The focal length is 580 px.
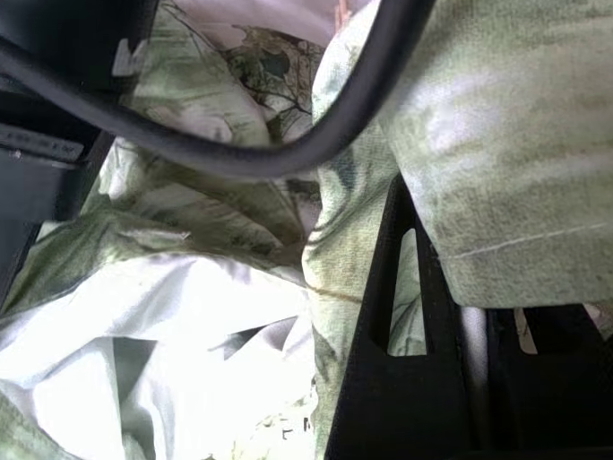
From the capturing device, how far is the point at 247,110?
375 millimetres

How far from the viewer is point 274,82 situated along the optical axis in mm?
408

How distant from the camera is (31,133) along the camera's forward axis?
0.155 m

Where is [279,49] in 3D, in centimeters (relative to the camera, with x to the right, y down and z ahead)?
(-1.8, -12.8, 41.7)

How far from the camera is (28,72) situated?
14.2 cm

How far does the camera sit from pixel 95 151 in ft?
0.525

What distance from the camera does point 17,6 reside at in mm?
149

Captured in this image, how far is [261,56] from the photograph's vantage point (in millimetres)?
413

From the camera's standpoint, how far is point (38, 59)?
0.156 m

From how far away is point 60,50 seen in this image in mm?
157
